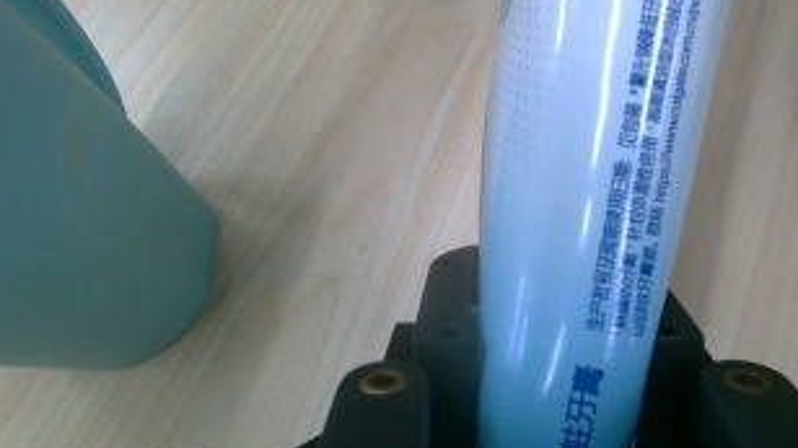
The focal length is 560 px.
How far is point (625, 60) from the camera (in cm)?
6.8
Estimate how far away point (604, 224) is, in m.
0.071
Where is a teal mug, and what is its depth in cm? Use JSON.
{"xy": [76, 234], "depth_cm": 12.9}
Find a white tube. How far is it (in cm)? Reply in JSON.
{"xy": [617, 9], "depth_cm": 6.7}
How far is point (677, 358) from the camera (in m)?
0.080
